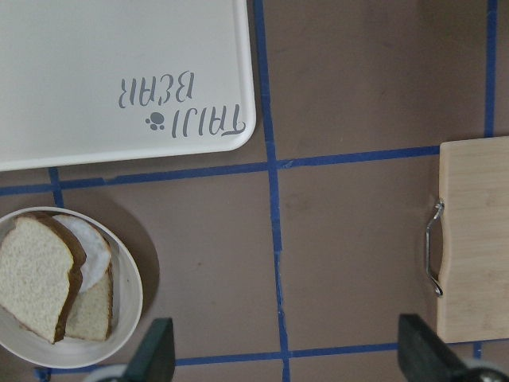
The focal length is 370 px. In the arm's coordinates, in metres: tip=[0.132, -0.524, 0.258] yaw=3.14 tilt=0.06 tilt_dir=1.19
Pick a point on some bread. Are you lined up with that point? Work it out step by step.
Bread: pixel (43, 258)
Spot straight below the gripper: (272, 207)
Error right in the picture ~ -0.247 m
Error up in the picture ~ -0.045 m
Picture right, in the arm's axes = (cos(yaw), sin(yaw)) = (cos(3.14), sin(3.14)) = (-1.000, 0.002)
Picture up, in the arm's axes = (-sin(yaw), cos(yaw)) = (-0.002, -1.000)
Move = error right * picture right + error up * picture up = -0.247 * (-1.000, 0.002) + (-0.045) * (-0.002, -1.000) = (0.247, 0.045) m
New position = tip + move = (0.132, -0.524) + (0.247, 0.045) = (0.379, -0.479) m
Distance to move = sqrt(0.247**2 + 0.045**2) = 0.251 m
Lined up (within 0.02 m)? 0.251 >= 0.02, so no
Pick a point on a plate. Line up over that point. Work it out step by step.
Plate: pixel (71, 353)
Spot straight below the gripper: (272, 207)
Error right in the picture ~ -0.250 m
Error up in the picture ~ -0.181 m
Picture right, in the arm's axes = (cos(yaw), sin(yaw)) = (cos(3.14), sin(3.14)) = (-1.000, 0.002)
Picture up, in the arm's axes = (-sin(yaw), cos(yaw)) = (-0.002, -1.000)
Move = error right * picture right + error up * picture up = -0.250 * (-1.000, 0.002) + (-0.181) * (-0.002, -1.000) = (0.250, 0.180) m
New position = tip + move = (0.132, -0.524) + (0.250, 0.180) = (0.382, -0.344) m
Distance to move = sqrt(0.250**2 + 0.180**2) = 0.308 m
Lined up before the move (within 0.02 m)? 0.308 >= 0.02, so no
